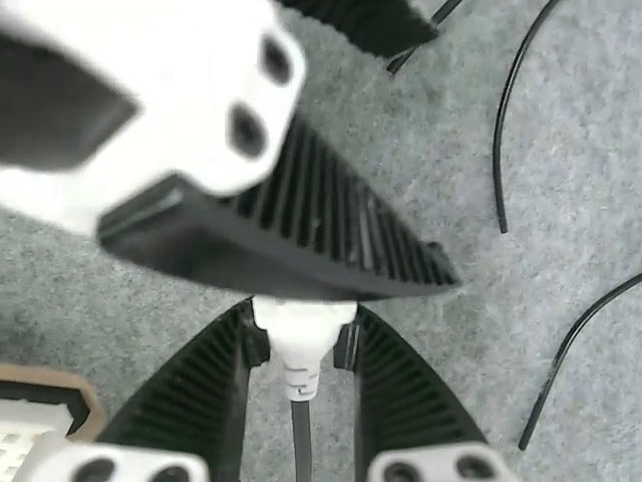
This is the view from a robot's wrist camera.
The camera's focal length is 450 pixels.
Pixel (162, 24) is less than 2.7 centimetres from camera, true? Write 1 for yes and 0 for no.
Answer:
0
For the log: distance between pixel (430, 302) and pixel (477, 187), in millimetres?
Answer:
60
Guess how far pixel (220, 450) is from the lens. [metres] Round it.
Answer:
0.08
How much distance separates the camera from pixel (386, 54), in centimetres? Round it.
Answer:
11
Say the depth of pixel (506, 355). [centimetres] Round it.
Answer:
24
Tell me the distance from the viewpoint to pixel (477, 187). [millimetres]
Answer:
214
